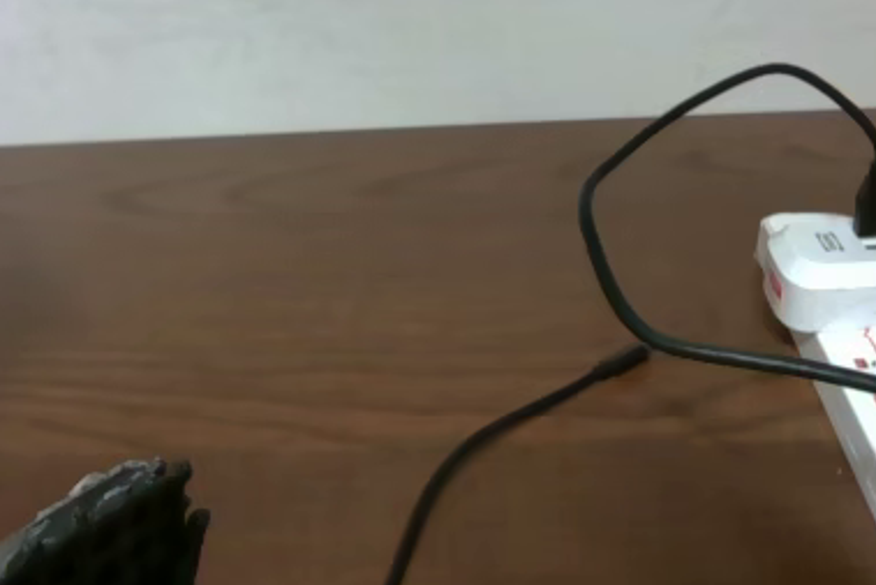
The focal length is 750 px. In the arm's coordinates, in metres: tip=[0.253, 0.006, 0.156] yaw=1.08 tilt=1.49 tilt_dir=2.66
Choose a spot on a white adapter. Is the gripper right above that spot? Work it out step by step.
White adapter: at (847, 285)
Where the gripper would land: below the picture
Offset right in the picture: about 0.131 m
Offset up in the picture: about 0.212 m
Picture right, in the arm's axes = (cos(yaw), sin(yaw)) = (cos(1.08), sin(1.08)) = (0.471, 0.882)
Picture up, in the arm's axes = (-sin(yaw), cos(yaw)) = (-0.882, 0.471)
Move = offset right * picture right + offset up * picture up = 0.131 * (0.471, 0.882) + 0.212 * (-0.882, 0.471) = (-0.125, 0.215) m
Goal = tip + move = (0.253, 0.006) + (-0.125, 0.215) = (0.128, 0.221) m
Length of the move = sqrt((-0.125)^2 + 0.215^2) = 0.249 m
Lined up (within 0.02 m)? 0.249 >= 0.02, so no
